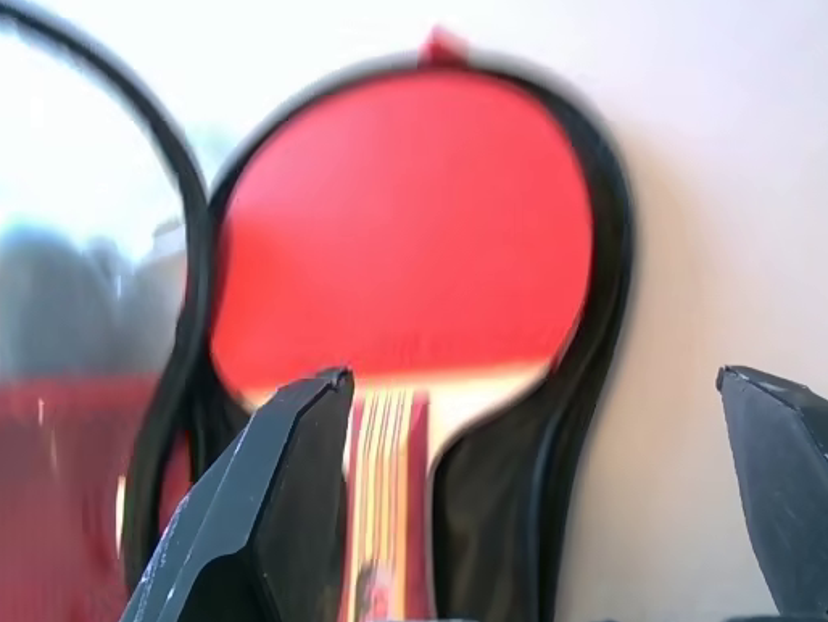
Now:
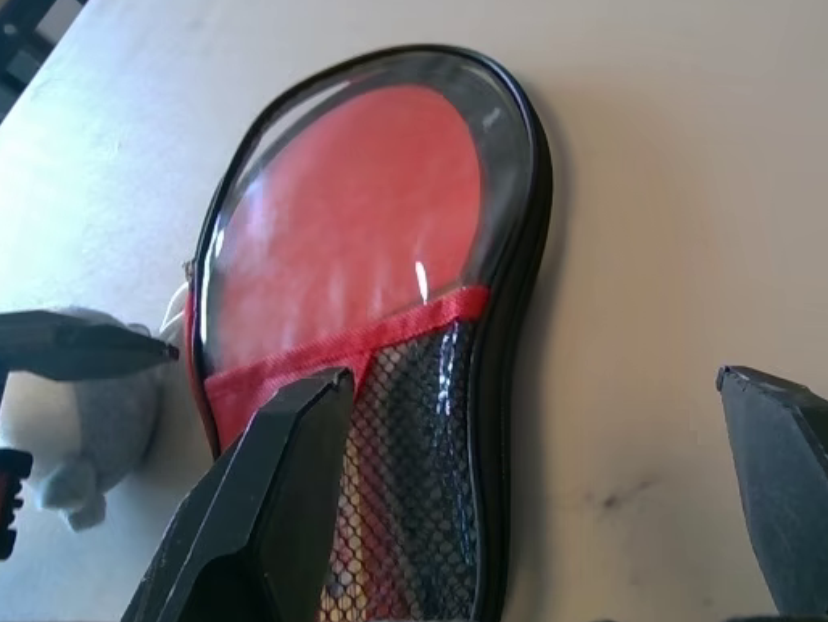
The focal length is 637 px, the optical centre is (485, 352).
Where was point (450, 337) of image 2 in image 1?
moved
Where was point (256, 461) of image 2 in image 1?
on the gripper
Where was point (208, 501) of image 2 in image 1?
on the gripper
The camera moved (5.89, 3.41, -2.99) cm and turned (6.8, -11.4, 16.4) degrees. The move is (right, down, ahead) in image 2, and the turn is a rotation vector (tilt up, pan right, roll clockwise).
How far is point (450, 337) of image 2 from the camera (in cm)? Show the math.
Match in image 1: it moved, so can't triangulate
Depth ~ 21.1 cm
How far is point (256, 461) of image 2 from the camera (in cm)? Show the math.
Match in image 1: it moves with the camera, so can't triangulate
Depth ~ 9.0 cm
